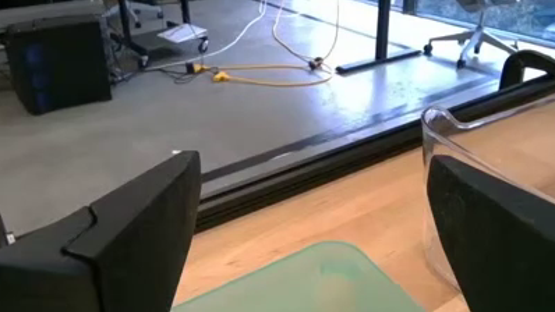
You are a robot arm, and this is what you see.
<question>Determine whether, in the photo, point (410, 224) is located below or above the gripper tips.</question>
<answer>below</answer>
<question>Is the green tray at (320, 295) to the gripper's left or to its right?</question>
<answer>right</answer>
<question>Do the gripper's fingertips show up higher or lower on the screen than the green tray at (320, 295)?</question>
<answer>higher</answer>
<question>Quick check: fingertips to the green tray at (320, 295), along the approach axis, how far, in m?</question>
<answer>0.078 m</answer>
